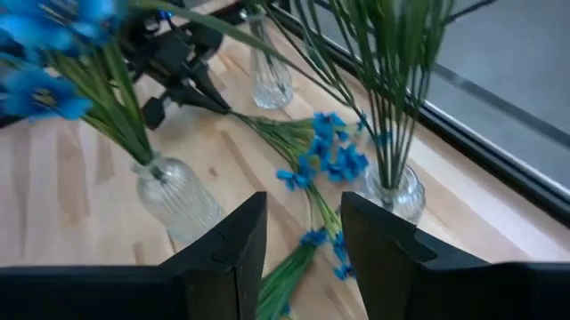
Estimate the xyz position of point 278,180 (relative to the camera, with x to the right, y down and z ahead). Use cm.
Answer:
(-0.6, 3.2, 38.4)

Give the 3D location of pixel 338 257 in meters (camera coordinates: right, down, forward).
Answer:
(0.060, 0.107, 0.308)

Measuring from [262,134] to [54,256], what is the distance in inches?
12.38

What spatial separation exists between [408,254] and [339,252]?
262mm

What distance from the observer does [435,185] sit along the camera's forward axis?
0.345 m

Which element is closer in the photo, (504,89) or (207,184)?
(207,184)

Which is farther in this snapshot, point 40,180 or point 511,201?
point 40,180

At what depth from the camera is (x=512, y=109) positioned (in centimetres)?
149.9

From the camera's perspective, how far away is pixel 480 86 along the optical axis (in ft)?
5.378

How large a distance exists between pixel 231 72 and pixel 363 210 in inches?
20.50

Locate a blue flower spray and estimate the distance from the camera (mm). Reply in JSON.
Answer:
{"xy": [325, 158], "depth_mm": 384}

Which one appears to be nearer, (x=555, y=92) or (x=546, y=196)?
(x=546, y=196)

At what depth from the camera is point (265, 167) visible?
1.317 ft

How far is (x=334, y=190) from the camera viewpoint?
362mm

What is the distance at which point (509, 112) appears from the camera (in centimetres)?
148.9

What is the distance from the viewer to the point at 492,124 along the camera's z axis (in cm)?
146.5

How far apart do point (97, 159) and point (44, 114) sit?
379 millimetres

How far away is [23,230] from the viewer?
39.9cm
